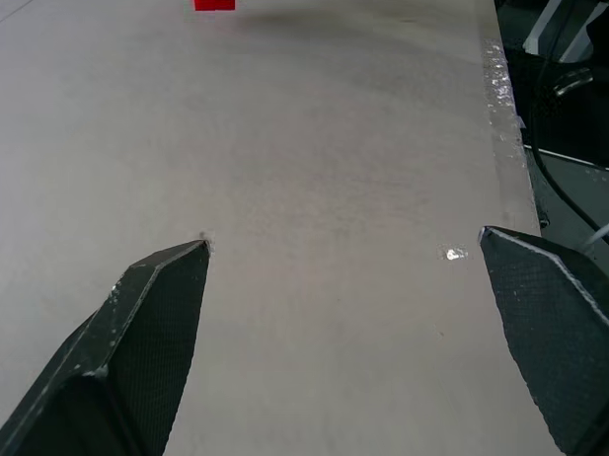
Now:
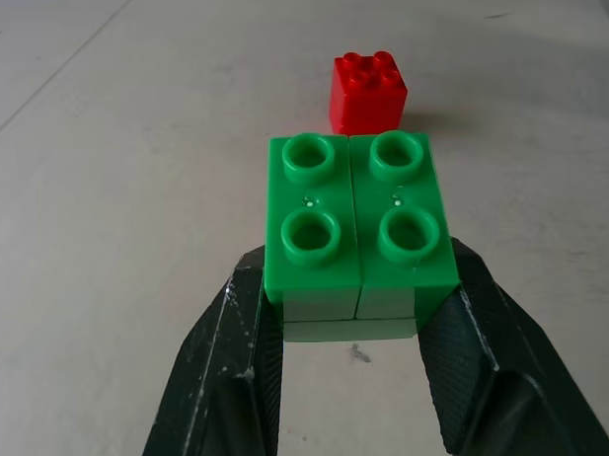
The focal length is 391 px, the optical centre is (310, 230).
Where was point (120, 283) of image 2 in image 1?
[21, 181]
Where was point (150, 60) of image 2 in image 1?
[78, 23]
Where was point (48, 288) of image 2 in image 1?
out of view
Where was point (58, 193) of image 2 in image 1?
out of view
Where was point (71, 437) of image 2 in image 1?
out of view
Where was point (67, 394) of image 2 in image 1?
out of view
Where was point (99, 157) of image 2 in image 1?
[19, 92]
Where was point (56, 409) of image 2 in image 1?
out of view
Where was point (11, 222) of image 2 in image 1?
out of view
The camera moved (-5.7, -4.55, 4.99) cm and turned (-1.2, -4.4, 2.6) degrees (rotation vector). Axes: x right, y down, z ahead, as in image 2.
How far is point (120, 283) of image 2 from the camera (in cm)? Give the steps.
In image 1: (21, 181)
Lens distortion: small
With the camera's turn undone = (21, 181) rotated by (1.2, 4.4, -2.6) degrees = (62, 187)
Parallax in y = 187 − 283 = -96 px
Pixels from centre = 187 − 230 = -43 px
Depth = (focal length × move down − pixels from centre × move ahead) ÷ parallax = (391 × (-4.55) − (-43) × 4.99) ÷ (-96) = (-1779.05 − (-214.57)) ÷ (-96) = -1564.48 ÷ (-96) = 16.3 cm
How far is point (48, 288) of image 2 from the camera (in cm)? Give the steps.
In image 1: out of view, so can't triangulate
Depth ≈ 15.7 cm
